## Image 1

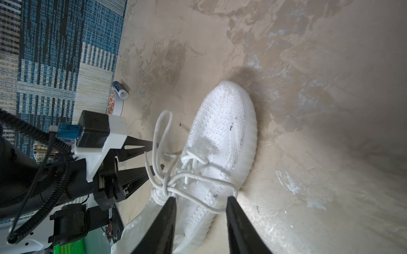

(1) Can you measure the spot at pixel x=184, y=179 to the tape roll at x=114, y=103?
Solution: 40.9 cm
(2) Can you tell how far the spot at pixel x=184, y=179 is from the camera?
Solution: 17.5 cm
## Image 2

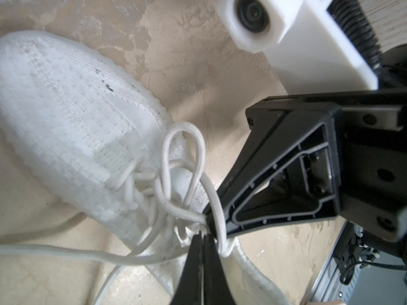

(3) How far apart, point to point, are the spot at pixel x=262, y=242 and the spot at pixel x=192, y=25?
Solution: 25.8 cm
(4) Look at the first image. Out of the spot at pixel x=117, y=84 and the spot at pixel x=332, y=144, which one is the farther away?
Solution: the spot at pixel x=117, y=84
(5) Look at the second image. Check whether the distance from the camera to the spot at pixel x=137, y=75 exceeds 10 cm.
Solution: yes
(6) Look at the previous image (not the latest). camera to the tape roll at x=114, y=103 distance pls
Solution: 46.4 cm
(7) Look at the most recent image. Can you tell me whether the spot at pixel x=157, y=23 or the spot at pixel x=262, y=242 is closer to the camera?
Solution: the spot at pixel x=157, y=23
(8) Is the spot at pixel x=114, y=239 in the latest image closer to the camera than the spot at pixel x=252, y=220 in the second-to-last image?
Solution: yes
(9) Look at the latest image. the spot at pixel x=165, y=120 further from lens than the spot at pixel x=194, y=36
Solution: no
